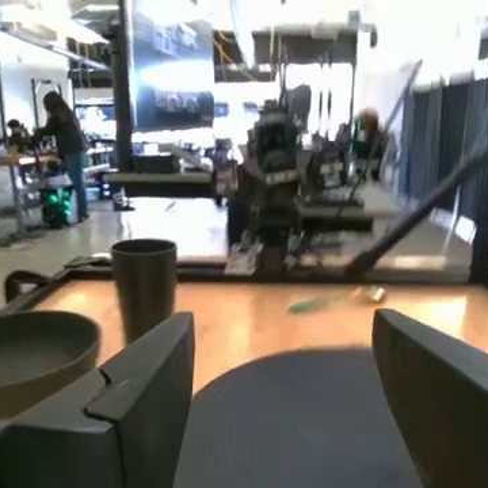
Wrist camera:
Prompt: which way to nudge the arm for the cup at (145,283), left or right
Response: Left

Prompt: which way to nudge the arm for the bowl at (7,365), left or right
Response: Left

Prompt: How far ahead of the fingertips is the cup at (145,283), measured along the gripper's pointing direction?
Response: 34.9 centimeters

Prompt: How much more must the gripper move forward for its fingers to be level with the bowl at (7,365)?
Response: 27.5 centimeters

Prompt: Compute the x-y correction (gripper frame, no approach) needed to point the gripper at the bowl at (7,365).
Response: 24.4 centimeters left / 20.4 centimeters down

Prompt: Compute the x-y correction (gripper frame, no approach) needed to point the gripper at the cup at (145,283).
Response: 11.6 centimeters left / 14.8 centimeters down

